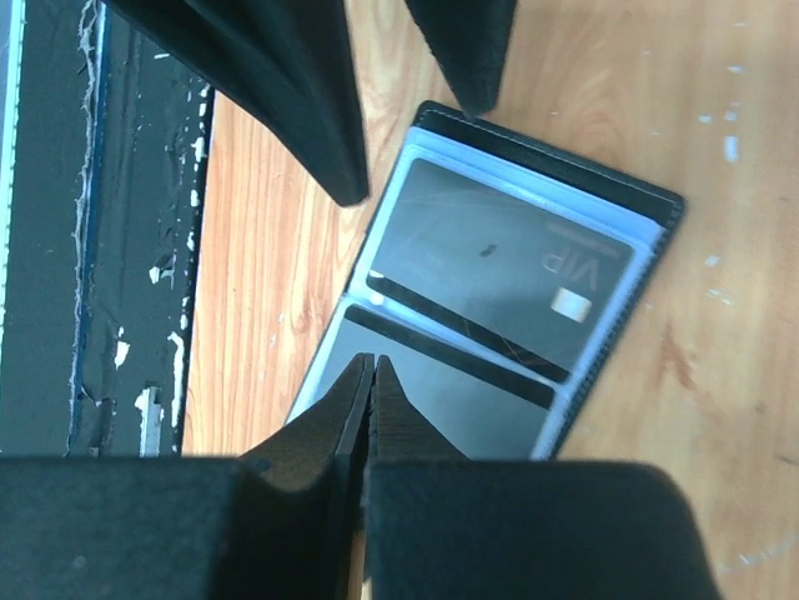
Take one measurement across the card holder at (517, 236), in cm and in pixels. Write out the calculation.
Physical size ≈ 9.9 cm
Edge pixels: (360, 253), (606, 357)
Apparent size = √((606 − 360)² + (357 − 253)²) = 267 px
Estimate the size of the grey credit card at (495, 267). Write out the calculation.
Physical size ≈ 8.4 cm
Edge pixels: (389, 218), (600, 316)
Apparent size = √((600 − 389)² + (316 − 218)²) = 233 px
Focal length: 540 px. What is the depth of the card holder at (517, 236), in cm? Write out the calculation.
Depth = focal length × physical size ÷ apparent size = 540 × 9.9 ÷ 267 = 20.0 cm
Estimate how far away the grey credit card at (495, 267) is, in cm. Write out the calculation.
Depth = focal length × physical size ÷ apparent size = 540 × 8.4 ÷ 233 = 19.5 cm
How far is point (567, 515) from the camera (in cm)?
3.1
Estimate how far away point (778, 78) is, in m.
0.175
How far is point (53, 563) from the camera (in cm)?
3.0
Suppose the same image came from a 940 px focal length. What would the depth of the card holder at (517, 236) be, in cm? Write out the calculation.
Depth = focal length × physical size ÷ apparent size = 940 × 9.9 ÷ 267 = 34.9 cm
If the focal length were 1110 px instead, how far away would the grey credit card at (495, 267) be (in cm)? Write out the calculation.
Depth = focal length × physical size ÷ apparent size = 1110 × 8.4 ÷ 233 = 40.0 cm
